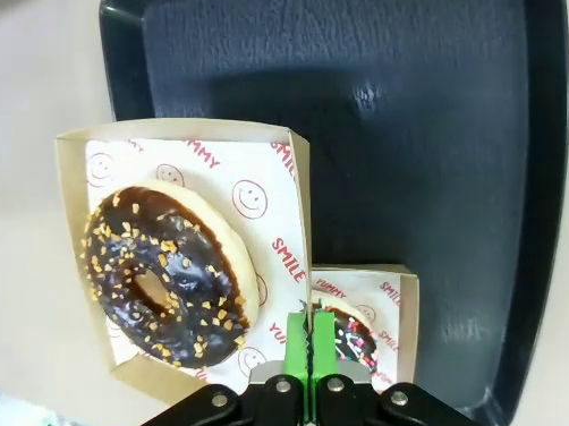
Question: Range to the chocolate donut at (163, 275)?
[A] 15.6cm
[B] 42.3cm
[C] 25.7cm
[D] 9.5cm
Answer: [A]

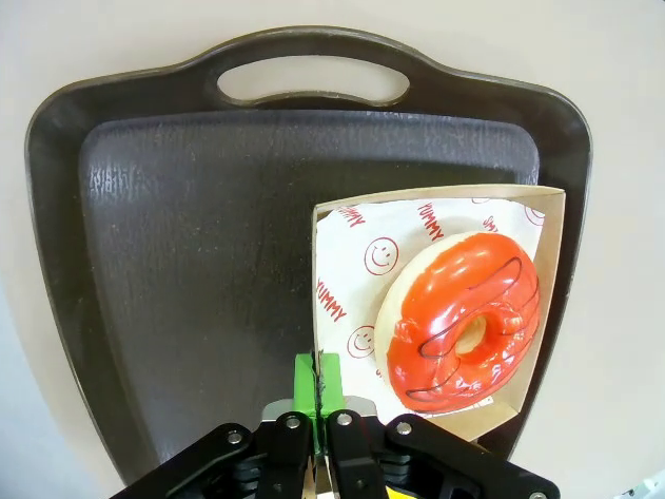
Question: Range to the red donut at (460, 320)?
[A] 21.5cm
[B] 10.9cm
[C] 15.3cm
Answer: [C]

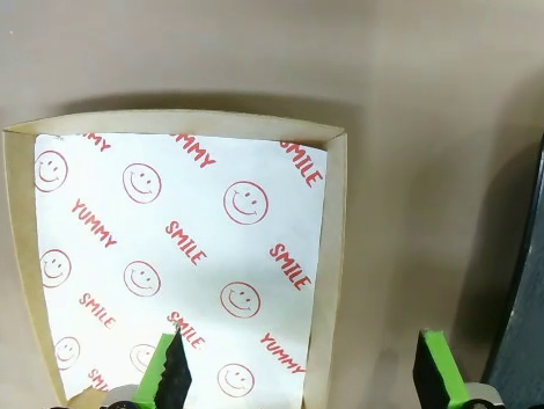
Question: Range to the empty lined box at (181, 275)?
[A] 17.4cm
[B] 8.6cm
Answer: [A]

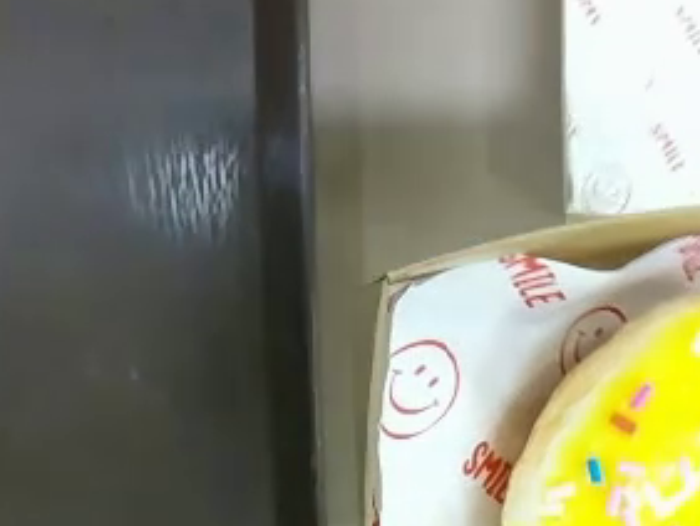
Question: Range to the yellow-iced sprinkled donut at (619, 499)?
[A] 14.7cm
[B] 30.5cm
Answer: [A]

